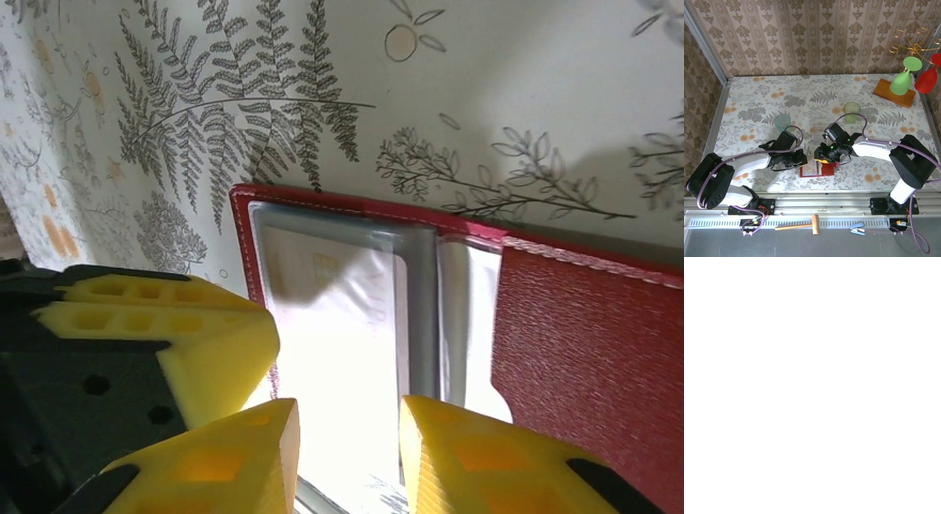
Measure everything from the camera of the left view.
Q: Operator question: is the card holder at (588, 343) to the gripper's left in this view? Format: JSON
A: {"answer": false}
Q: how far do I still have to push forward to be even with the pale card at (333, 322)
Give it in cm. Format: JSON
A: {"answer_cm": 4.3}
